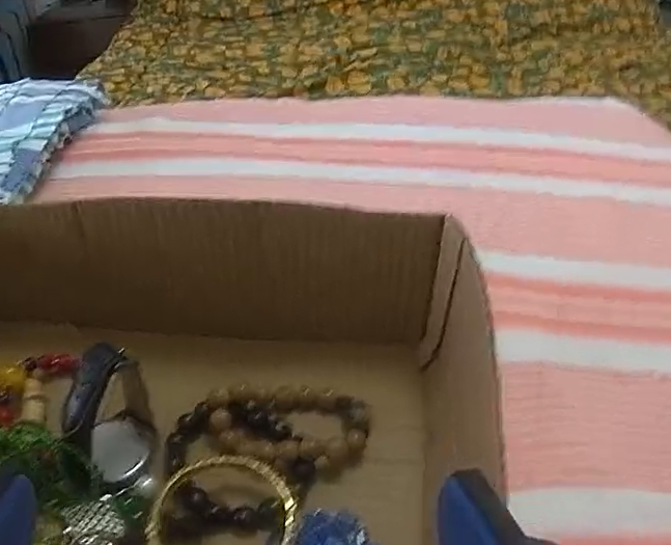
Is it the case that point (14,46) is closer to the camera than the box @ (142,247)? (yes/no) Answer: no
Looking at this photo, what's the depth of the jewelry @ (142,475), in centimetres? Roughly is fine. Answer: about 29cm
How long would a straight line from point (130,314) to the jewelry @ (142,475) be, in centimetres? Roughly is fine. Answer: about 11cm
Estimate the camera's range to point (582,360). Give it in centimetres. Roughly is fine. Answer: about 36cm
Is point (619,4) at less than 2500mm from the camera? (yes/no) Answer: yes
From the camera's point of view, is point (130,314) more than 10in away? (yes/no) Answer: yes
